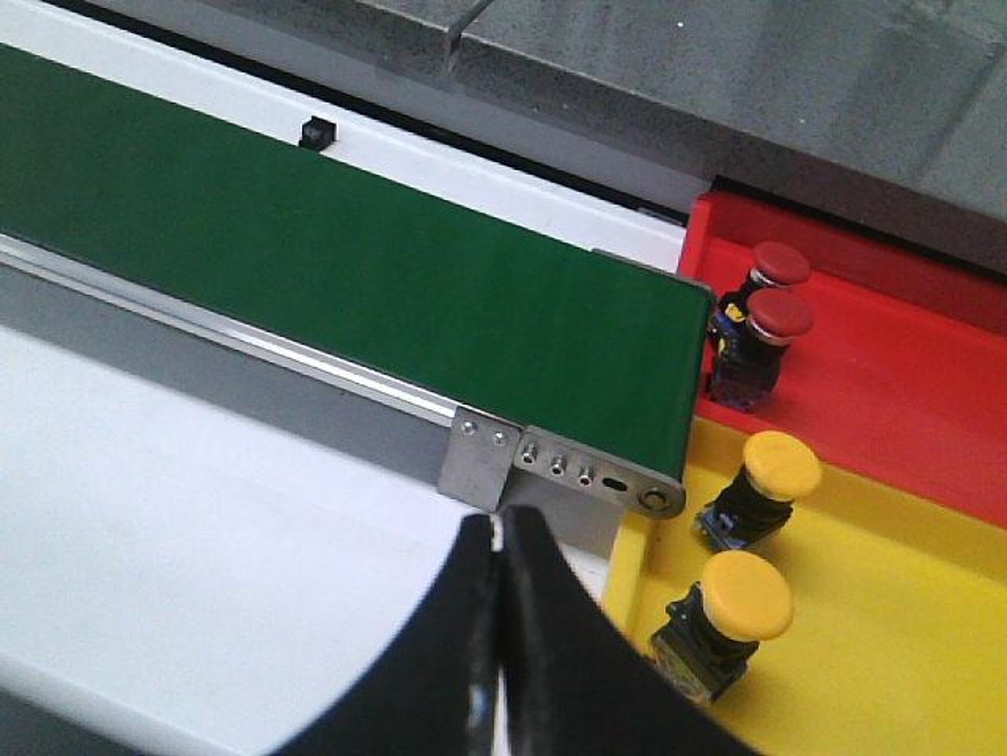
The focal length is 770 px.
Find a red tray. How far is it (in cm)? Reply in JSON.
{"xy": [892, 386], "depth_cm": 53.6}
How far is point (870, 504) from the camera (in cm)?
43.4
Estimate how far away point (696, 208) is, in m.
0.598
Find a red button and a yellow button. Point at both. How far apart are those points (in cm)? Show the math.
Red button: pixel (781, 263), depth ~ 47.9 cm
Yellow button: pixel (746, 594), depth ~ 31.0 cm
Difference in the image plane ~ 17.0 cm
Depth difference = 47.9 - 31.0 = 16.9 cm
Total distance = sqrt(difference in the image plane**2 + depth difference**2) = sqrt(17.0**2 + 16.9**2) = 24.0 cm
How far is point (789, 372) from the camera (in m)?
0.526
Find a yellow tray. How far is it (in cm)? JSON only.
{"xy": [889, 662], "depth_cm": 38.6}
